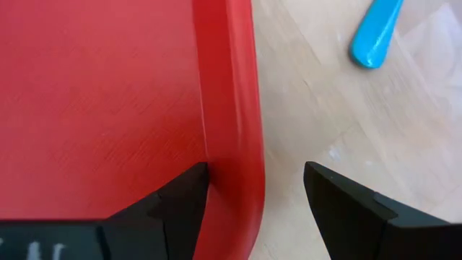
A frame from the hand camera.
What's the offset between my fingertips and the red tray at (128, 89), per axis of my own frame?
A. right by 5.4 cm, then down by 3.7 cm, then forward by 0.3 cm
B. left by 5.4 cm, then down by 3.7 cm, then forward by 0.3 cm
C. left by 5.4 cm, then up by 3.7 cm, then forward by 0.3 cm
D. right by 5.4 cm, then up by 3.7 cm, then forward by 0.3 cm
C.
